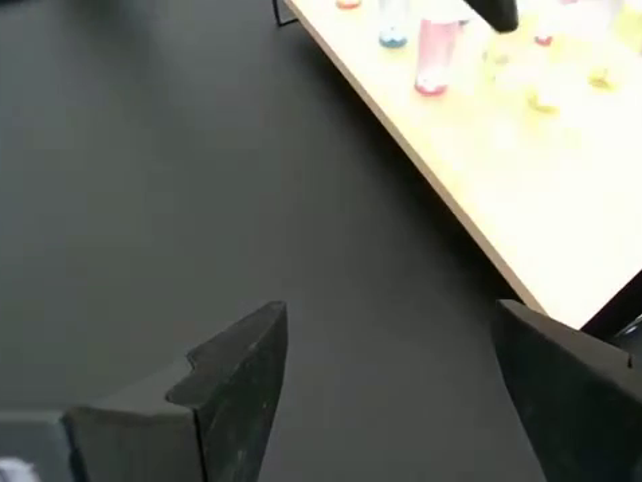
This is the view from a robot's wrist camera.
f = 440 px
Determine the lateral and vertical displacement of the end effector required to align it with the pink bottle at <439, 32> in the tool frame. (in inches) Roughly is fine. Shift it 2 inches to the right and 3 inches up.
